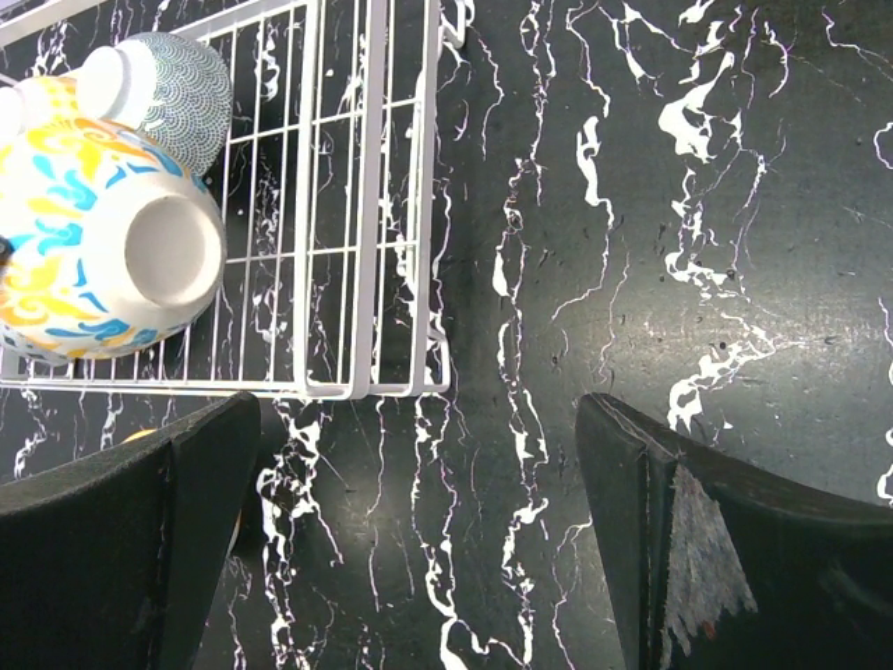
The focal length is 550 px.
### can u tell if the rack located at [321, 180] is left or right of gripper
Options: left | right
left

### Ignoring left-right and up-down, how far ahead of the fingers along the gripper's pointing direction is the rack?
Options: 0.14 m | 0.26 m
0.26 m

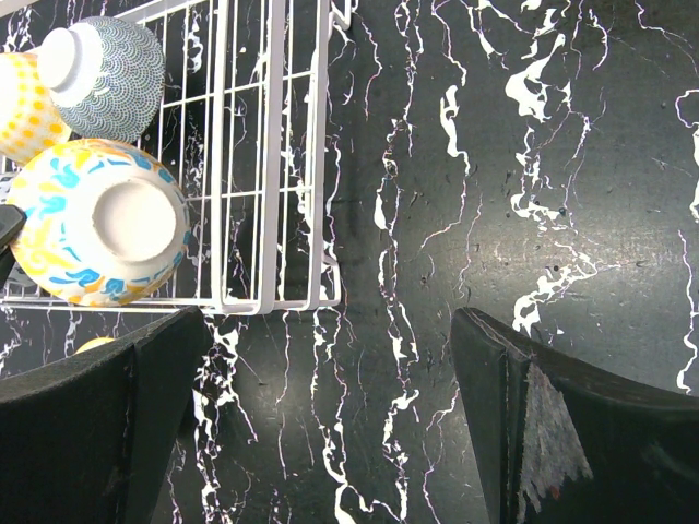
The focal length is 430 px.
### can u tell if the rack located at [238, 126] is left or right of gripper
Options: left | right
left

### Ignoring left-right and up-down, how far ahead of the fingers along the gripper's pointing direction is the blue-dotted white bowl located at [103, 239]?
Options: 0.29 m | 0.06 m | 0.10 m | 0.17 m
0.10 m

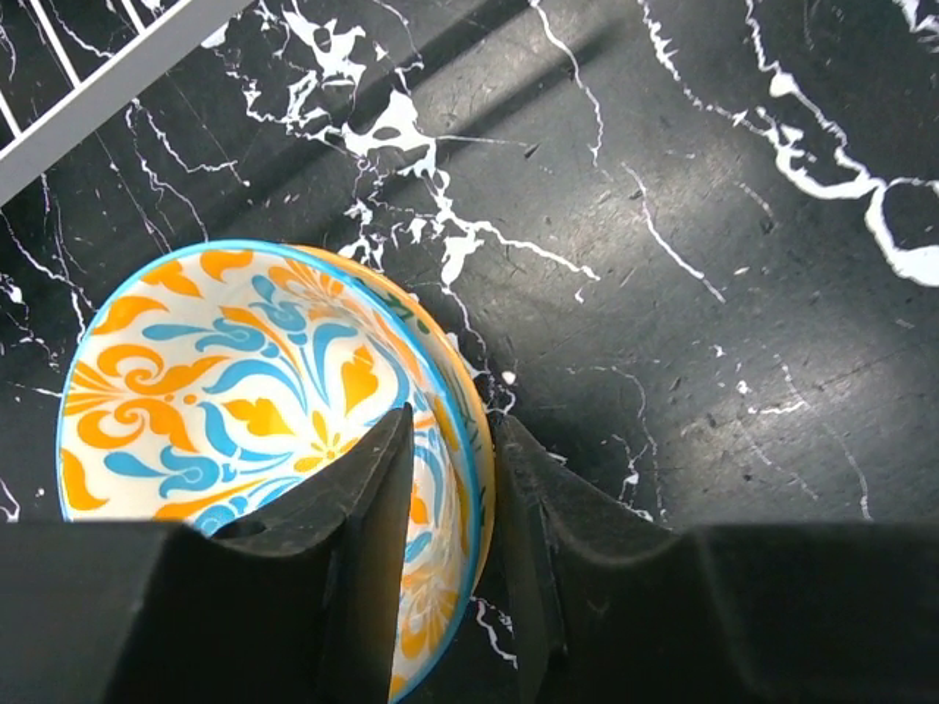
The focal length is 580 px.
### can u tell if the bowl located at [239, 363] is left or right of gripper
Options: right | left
left

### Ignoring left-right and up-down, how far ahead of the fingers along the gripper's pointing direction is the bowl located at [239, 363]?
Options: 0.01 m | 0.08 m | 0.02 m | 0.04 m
0.04 m

